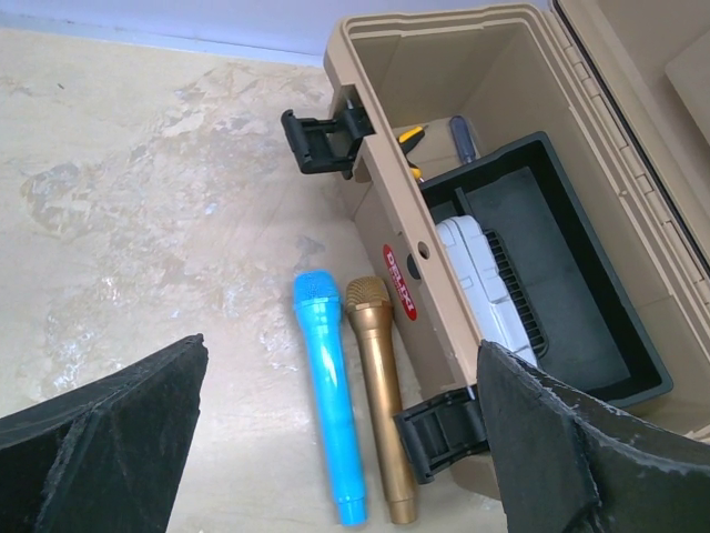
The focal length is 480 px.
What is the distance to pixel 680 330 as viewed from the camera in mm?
414

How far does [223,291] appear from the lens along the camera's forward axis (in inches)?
19.10

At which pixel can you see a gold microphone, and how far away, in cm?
[378, 400], 45.9 cm

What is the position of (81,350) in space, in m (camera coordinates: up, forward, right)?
(-0.076, 0.437, -0.249)

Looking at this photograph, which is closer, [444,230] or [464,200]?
[444,230]

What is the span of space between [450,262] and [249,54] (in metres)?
0.393

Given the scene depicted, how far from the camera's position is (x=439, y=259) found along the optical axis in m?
0.356

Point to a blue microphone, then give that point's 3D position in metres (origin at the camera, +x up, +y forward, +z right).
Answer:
[328,400], at (-0.124, 0.443, -0.024)

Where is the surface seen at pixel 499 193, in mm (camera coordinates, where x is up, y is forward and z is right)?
(81, 529, 162)

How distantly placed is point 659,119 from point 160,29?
0.554m

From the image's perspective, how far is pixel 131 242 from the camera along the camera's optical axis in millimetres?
480

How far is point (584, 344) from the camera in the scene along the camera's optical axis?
48.3 cm

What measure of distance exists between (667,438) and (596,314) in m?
0.458

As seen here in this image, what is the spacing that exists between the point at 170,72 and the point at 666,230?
0.549m

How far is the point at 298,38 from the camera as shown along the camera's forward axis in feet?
1.978

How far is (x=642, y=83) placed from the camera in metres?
0.444

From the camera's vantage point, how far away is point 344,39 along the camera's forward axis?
16.00 inches

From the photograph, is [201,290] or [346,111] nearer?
[346,111]
